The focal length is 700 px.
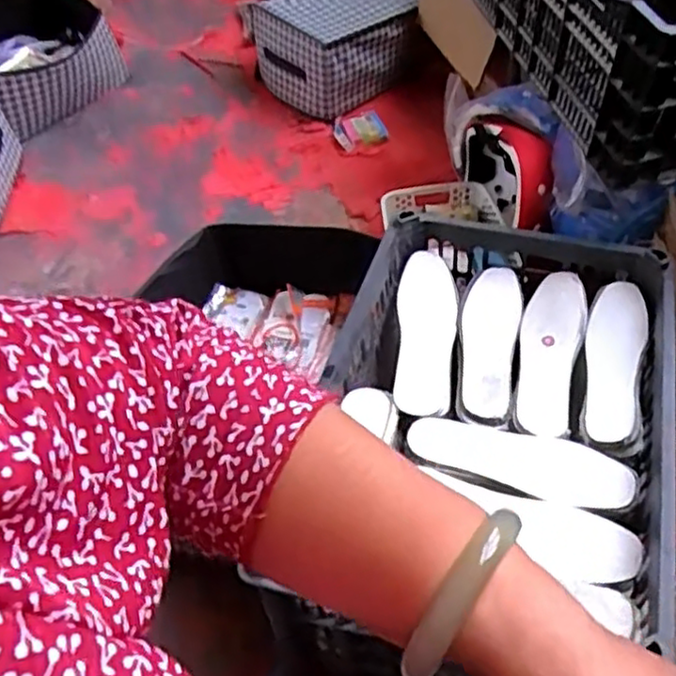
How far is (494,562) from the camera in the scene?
0.266m

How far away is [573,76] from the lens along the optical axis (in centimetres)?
91.3

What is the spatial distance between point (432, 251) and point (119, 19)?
166.0cm

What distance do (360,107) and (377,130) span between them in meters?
0.112

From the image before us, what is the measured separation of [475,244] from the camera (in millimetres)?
871

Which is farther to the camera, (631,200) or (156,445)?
(631,200)

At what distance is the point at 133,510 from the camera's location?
0.285 meters

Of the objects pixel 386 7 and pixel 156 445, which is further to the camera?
pixel 386 7

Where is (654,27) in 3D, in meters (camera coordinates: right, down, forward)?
(0.336, -0.329, 0.688)

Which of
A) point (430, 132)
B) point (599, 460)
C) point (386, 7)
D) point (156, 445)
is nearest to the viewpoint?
point (156, 445)

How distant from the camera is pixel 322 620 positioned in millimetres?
640

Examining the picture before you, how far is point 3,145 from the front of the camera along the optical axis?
153.5cm

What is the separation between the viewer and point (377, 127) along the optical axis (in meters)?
1.469

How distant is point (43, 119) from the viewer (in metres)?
1.737

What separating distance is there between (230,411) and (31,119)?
1667 millimetres

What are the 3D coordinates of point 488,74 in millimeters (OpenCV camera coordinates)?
(281, -491, 1244)

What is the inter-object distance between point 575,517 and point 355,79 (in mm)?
1149

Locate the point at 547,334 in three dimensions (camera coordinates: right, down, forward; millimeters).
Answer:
(250, -5, 805)

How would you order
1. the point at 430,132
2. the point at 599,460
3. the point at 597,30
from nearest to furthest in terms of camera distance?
the point at 599,460
the point at 597,30
the point at 430,132

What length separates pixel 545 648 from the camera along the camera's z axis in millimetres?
248

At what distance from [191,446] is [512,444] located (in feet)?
1.554

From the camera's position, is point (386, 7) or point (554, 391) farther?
point (386, 7)

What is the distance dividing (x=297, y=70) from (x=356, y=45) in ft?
0.446
